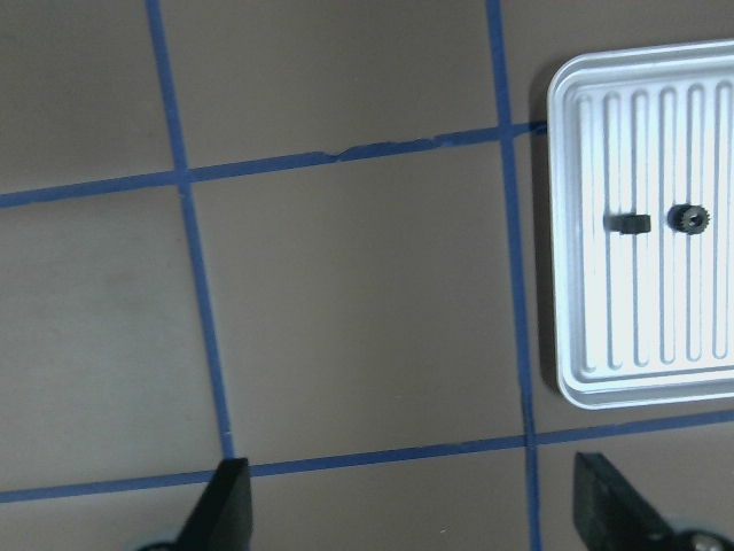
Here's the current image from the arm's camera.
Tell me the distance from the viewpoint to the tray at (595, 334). 41.0cm
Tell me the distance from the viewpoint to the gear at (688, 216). 38.3cm
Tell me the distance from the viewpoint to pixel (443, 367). 41.8cm
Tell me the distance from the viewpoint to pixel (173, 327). 41.8cm
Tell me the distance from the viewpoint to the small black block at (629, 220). 38.4cm
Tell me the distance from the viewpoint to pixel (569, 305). 40.6cm
